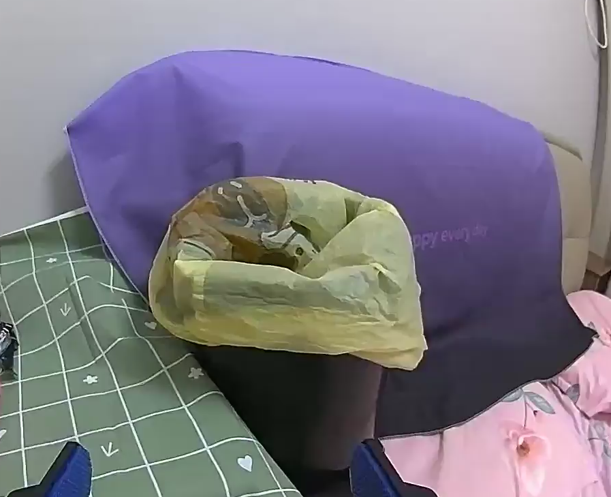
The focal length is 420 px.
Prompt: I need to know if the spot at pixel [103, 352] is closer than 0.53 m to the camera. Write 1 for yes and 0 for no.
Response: 1

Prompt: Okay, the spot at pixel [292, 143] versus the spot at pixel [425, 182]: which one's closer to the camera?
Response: the spot at pixel [292, 143]

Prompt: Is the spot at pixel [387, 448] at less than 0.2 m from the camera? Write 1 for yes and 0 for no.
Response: 0

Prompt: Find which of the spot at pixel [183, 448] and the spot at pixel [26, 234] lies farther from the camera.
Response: the spot at pixel [26, 234]

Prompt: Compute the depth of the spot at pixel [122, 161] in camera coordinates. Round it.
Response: roughly 0.45 m

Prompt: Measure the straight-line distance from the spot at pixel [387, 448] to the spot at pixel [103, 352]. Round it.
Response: roughly 0.33 m

